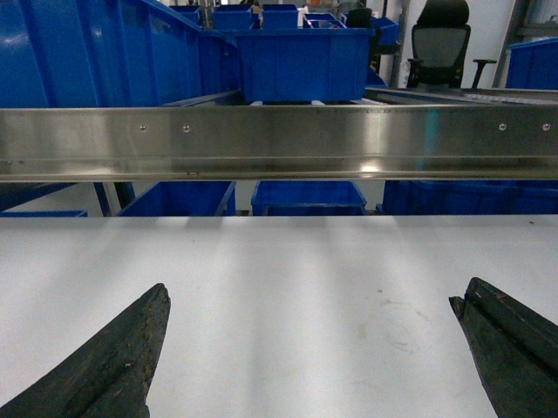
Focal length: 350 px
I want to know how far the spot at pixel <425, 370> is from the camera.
0.324 m

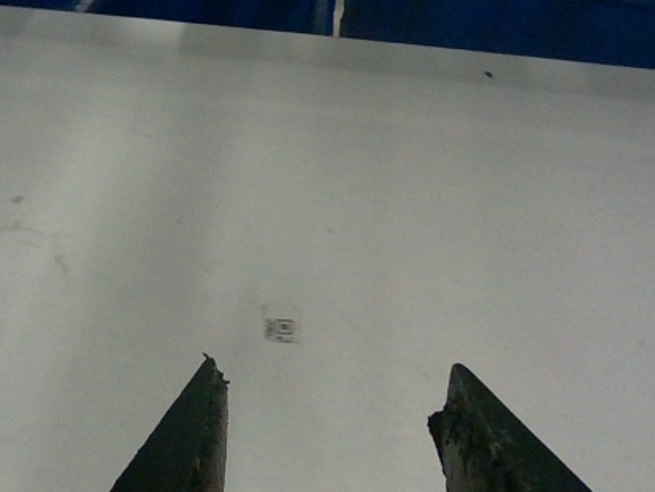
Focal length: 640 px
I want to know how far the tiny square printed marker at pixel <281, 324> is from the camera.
0.304 m

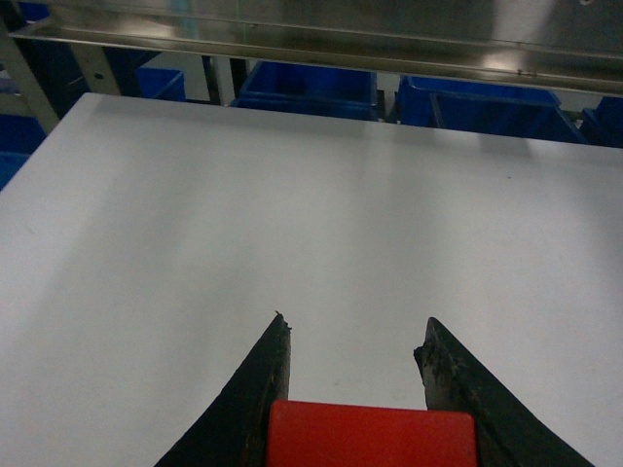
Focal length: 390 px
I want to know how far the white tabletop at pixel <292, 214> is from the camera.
0.359 m

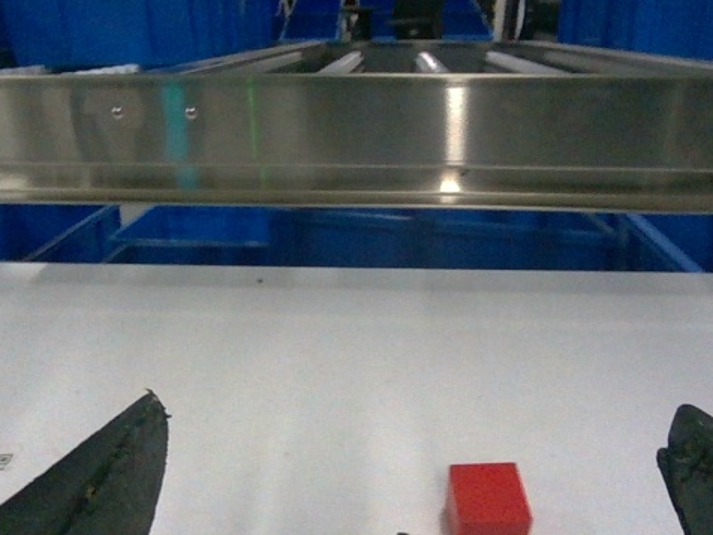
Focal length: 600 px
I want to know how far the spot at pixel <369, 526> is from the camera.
0.318 m

